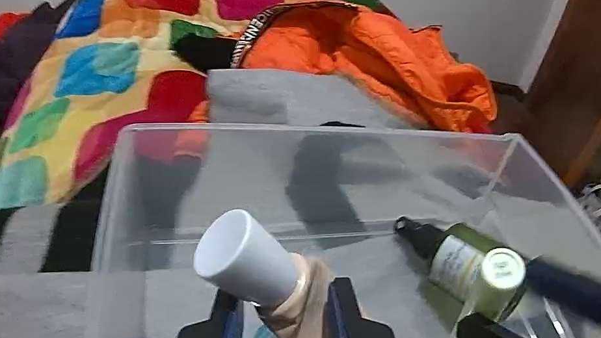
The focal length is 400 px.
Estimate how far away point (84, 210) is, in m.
0.24
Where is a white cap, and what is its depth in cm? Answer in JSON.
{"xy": [240, 259], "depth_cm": 9.5}
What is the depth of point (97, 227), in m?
0.23
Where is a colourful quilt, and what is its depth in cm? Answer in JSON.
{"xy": [110, 71], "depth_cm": 54.0}
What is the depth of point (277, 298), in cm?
10.7
